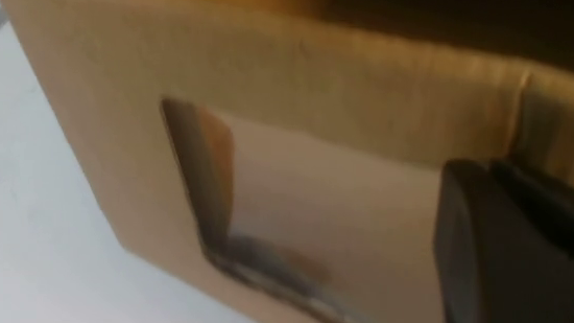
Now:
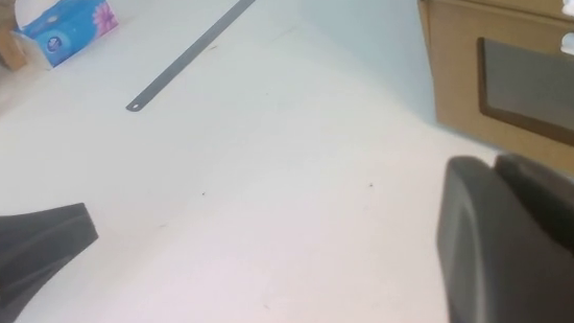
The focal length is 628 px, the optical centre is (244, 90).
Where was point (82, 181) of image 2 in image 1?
out of view
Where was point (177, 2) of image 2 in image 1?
out of view
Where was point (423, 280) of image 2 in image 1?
out of view
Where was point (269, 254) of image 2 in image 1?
out of view
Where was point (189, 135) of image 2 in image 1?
out of view
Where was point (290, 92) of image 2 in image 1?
[47, 189]
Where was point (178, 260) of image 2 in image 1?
out of view
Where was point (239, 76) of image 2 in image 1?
out of view
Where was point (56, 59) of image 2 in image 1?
out of view
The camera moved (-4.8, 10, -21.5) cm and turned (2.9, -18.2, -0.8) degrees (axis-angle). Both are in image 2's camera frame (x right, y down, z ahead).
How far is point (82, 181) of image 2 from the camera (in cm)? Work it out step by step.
Same point in image 1: out of view, so can't triangulate
Depth ≈ 72.3 cm
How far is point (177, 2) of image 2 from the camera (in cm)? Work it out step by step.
Same point in image 1: out of view, so can't triangulate
Depth ≈ 104.6 cm
